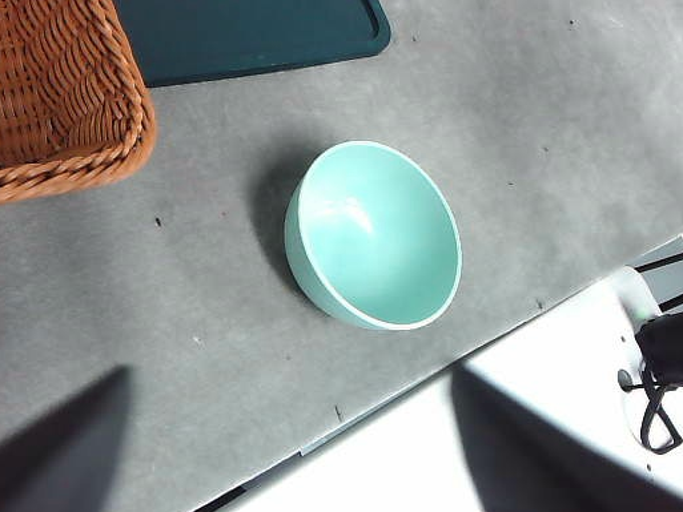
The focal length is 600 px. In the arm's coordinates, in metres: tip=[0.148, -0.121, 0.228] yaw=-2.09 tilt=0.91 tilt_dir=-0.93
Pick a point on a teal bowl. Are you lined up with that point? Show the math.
Teal bowl: at (377, 236)
Spot straight below the gripper: (95, 465)
Offset right in the picture: about 0.169 m
Offset up in the picture: about 0.155 m
Picture right, in the arm's axes = (cos(yaw), sin(yaw)) = (cos(-2.09), sin(-2.09)) = (-0.496, -0.868)
Picture up, in the arm's axes = (-sin(yaw), cos(yaw)) = (0.868, -0.496)
Move = offset right * picture right + offset up * picture up = 0.169 * (-0.496, -0.868) + 0.155 * (0.868, -0.496) = (0.051, -0.224) m
New position = tip + move = (0.148, -0.121) + (0.051, -0.224) = (0.199, -0.345) m
Length of the move = sqrt(0.051^2 + (-0.224)^2) = 0.230 m
Lined up (within 0.02 m)? 0.230 >= 0.02, so no
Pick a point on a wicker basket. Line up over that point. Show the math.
Wicker basket: at (55, 73)
Spot straight below the gripper: (95, 465)
Offset right in the picture: about -0.054 m
Offset up in the picture: about 0.194 m
Picture right, in the arm's axes = (cos(yaw), sin(yaw)) = (cos(-2.09), sin(-2.09)) = (-0.496, -0.868)
Picture up, in the arm's axes = (-sin(yaw), cos(yaw)) = (0.868, -0.496)
Move = offset right * picture right + offset up * picture up = -0.054 * (-0.496, -0.868) + 0.194 * (0.868, -0.496) = (0.195, -0.049) m
New position = tip + move = (0.148, -0.121) + (0.195, -0.049) = (0.343, -0.170) m
Length of the move = sqrt(0.195^2 + (-0.049)^2) = 0.201 m
Lined up before the move (within 0.02 m)? 0.201 >= 0.02, so no
